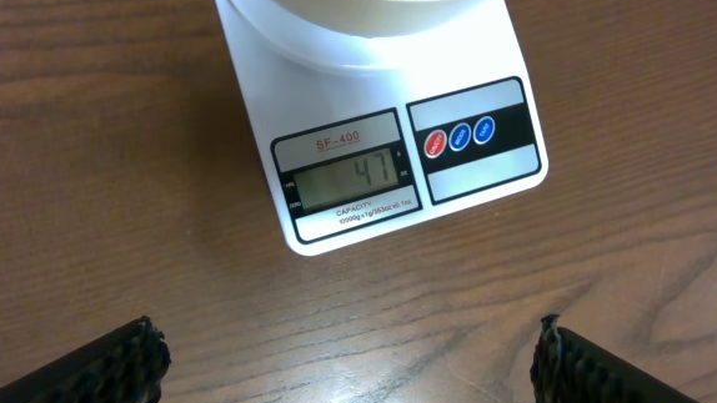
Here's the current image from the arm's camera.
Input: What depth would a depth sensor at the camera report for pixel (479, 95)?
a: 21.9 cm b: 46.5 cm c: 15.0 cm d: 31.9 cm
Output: a
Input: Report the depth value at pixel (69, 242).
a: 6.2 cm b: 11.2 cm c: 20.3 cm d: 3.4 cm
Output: c
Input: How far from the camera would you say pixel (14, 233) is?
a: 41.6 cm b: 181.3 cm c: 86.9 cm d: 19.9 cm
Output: d
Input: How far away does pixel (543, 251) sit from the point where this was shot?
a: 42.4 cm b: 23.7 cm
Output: b
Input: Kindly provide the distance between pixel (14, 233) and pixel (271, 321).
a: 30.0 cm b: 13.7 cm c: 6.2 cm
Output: b
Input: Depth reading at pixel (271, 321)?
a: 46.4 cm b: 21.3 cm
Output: b
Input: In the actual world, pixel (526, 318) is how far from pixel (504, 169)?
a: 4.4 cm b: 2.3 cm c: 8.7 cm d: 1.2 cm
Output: c
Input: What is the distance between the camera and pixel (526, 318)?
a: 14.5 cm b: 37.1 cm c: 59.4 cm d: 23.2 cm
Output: d
